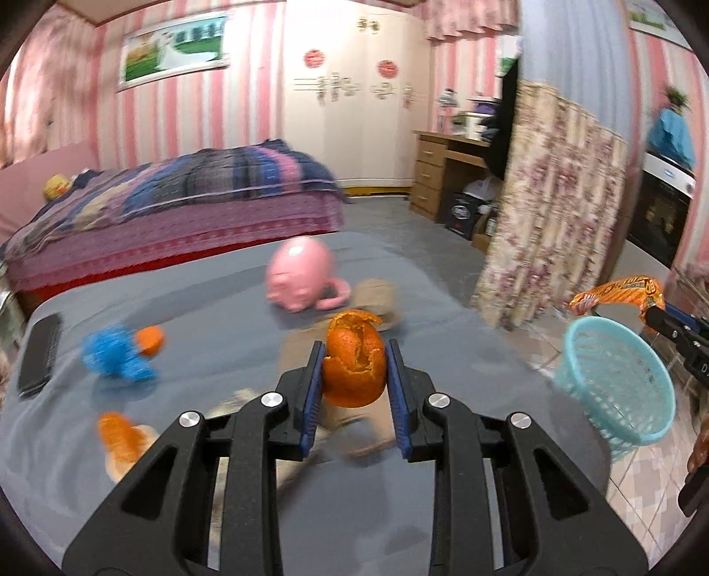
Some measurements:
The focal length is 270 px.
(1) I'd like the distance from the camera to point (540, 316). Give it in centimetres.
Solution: Roughly 113.4 cm.
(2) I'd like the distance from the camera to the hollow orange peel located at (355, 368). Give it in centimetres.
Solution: Roughly 10.9 cm.
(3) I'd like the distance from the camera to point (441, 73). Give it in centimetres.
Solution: Roughly 219.7 cm.
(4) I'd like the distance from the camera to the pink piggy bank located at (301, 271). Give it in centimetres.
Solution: Roughly 31.5 cm.
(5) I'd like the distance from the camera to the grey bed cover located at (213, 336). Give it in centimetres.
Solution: Roughly 28.6 cm.
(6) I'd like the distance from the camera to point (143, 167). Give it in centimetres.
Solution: Roughly 186.5 cm.
